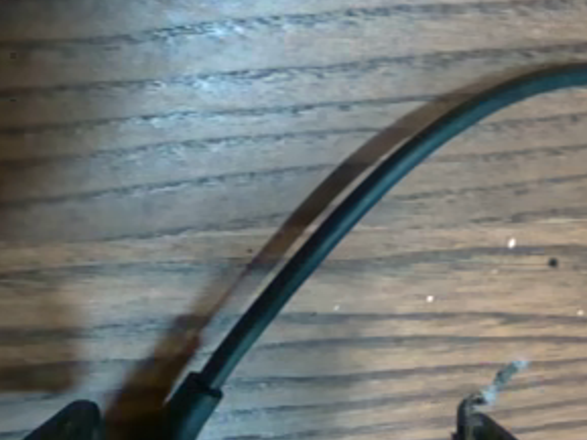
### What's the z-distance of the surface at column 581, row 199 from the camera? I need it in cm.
13.0 cm.

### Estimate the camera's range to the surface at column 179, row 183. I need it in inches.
4.0 in.

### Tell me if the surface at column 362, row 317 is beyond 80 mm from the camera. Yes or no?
Yes.

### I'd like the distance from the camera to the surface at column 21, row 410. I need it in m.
0.104 m.

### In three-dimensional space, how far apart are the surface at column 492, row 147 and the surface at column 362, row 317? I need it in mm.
39 mm.

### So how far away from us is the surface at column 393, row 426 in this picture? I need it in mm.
130 mm.

